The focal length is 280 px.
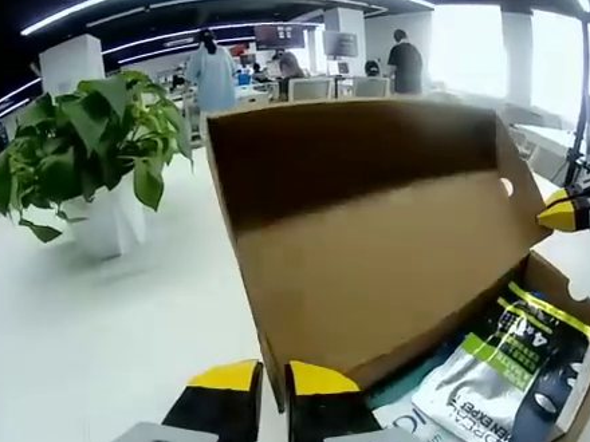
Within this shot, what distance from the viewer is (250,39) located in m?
5.369

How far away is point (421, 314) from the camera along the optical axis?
0.182 metres

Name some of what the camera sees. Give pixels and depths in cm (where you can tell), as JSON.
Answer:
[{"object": "table", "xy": [61, 351], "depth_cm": 23.1}, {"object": "brown cardboard shoe box", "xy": [583, 418]}, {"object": "white pot", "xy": [110, 224], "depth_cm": 37.1}]

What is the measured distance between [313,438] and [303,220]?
0.149 meters

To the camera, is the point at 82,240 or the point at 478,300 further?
the point at 82,240

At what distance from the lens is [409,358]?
182mm

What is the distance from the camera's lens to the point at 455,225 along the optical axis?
226 millimetres

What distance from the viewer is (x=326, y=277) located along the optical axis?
0.185m

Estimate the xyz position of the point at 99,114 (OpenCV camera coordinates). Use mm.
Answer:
(-232, -132, 264)

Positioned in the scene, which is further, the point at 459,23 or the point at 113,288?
the point at 459,23

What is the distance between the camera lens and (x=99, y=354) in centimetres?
23.9

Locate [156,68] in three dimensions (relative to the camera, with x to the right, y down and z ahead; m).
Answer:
(-3.047, -3.479, 5.136)

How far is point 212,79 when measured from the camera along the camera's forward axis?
228.1 centimetres

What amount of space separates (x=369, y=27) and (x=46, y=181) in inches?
261.98

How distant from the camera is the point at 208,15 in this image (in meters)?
4.413

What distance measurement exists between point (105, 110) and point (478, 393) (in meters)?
0.471

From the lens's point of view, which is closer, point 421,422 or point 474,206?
point 421,422

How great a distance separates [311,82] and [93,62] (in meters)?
4.304
